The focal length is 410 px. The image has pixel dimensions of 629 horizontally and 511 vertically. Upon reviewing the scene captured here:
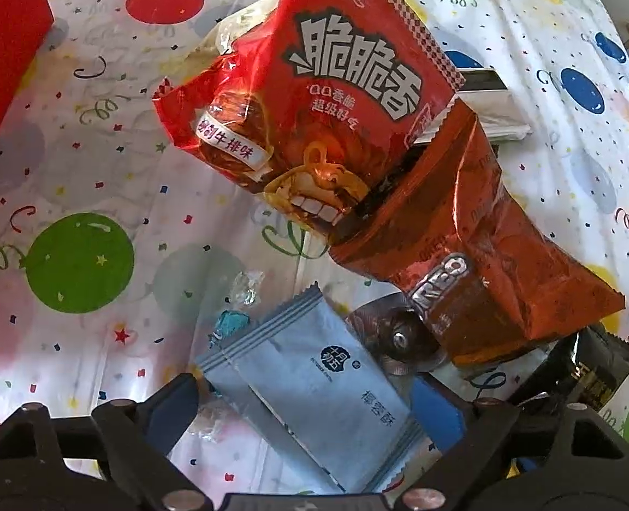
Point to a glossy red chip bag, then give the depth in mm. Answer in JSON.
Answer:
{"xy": [331, 99], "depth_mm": 134}

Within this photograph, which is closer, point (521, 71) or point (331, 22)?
point (331, 22)

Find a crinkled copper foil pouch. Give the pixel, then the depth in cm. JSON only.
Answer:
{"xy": [473, 247], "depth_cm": 12.1}

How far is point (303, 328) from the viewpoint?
0.500 ft

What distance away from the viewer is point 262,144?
0.410ft

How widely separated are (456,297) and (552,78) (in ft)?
0.781

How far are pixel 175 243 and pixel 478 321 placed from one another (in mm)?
124

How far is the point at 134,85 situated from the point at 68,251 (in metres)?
0.092

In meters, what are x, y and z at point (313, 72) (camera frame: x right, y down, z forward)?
(0.000, -0.060, 0.125)

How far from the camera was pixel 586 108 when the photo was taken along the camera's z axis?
0.257 m

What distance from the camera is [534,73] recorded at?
0.250 meters

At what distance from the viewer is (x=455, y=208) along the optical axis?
0.401 feet

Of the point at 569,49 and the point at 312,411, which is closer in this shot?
the point at 312,411

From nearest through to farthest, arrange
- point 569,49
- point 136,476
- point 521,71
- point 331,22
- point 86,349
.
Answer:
point 136,476
point 331,22
point 86,349
point 521,71
point 569,49

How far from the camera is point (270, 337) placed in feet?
0.488

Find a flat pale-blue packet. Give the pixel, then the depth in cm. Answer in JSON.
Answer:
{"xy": [315, 383], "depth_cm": 14.6}

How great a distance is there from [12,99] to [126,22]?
8.0 centimetres

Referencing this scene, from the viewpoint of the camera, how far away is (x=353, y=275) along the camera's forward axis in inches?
7.13

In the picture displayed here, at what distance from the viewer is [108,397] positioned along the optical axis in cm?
14.6

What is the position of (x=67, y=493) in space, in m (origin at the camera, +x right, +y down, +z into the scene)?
(-0.042, 0.039, 0.051)
